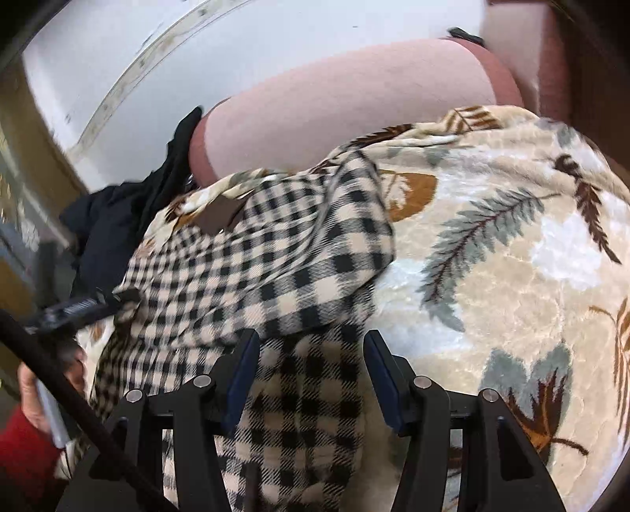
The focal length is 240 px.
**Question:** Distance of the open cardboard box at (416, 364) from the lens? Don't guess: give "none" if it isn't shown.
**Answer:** none

**Question:** Is the leafy blanket at (512, 256) nearer than 30 centimeters to the camera or not? Don't guess: give "none" if it isn't shown.
**Answer:** Yes.

**Question:** Tell me the distance from the camera to pixel (311, 201).
**Answer:** Roughly 30.4 centimeters.

